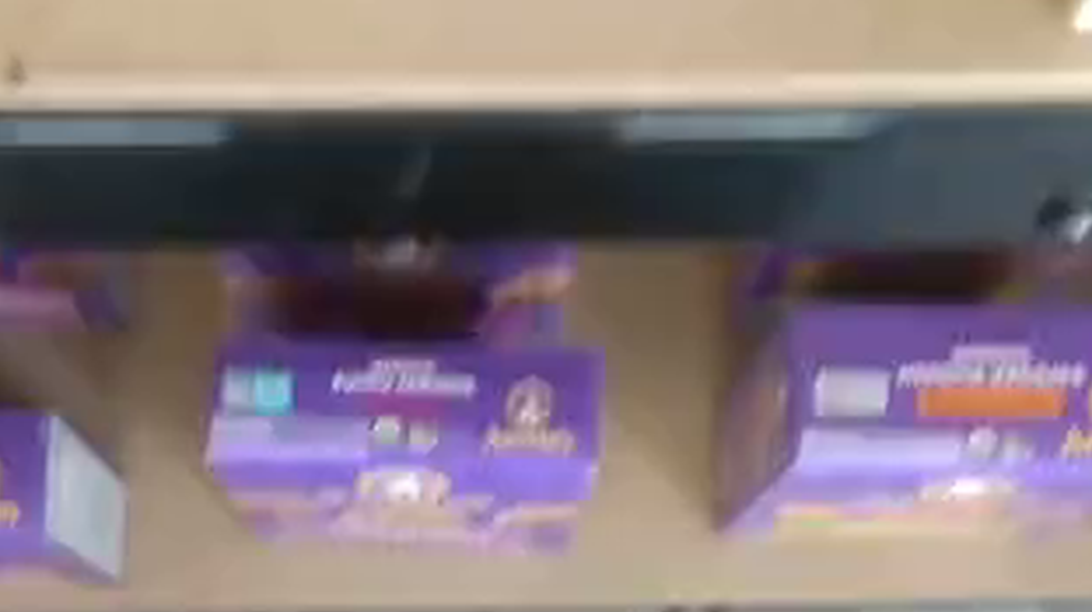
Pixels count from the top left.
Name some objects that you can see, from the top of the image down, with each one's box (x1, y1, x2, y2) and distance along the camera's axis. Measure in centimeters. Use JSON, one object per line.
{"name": "purple snack box", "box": [224, 241, 578, 346], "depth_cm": 85.8}
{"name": "purple snack box", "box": [206, 339, 602, 549], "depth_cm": 75.6}

